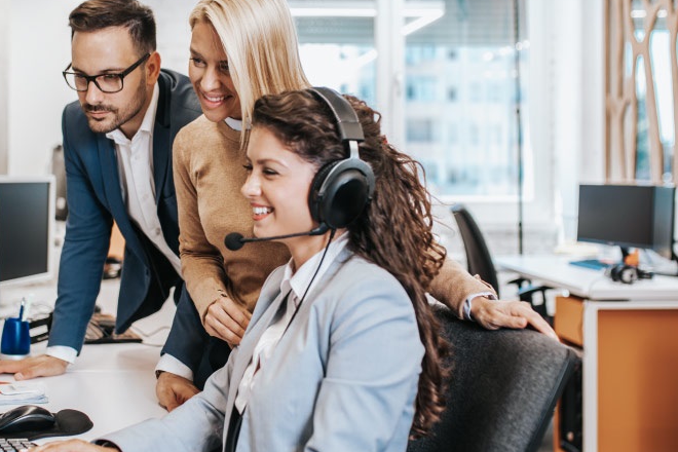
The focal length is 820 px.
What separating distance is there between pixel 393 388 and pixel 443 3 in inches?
181

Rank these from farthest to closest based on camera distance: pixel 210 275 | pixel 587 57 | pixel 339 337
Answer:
pixel 587 57 → pixel 210 275 → pixel 339 337

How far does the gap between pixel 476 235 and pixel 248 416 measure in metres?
2.56

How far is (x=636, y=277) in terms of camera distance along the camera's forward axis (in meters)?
3.31

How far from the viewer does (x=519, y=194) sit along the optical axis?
485 cm

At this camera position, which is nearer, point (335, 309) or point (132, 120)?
point (335, 309)

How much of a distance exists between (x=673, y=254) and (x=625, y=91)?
132 cm

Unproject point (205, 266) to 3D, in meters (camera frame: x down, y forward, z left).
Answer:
(0.08, 1.53, 0.25)

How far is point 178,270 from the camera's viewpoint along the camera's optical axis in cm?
192

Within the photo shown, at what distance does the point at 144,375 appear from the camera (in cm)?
169

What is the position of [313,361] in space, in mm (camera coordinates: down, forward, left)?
(170, 1029, 32)

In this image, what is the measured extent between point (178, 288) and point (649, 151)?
316cm

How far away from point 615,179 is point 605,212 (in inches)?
31.8

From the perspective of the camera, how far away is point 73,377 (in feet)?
5.39

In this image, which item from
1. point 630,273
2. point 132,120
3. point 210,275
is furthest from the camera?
point 630,273

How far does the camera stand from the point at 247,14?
1.36 m

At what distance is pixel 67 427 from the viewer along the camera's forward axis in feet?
4.13

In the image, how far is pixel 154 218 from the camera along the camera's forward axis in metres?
1.85

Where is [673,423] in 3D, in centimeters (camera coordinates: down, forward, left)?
(76, 321, -127)

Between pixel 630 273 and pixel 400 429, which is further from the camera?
pixel 630 273

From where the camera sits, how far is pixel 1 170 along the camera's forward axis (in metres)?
3.04

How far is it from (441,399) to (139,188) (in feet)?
3.20

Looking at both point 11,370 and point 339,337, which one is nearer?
point 339,337
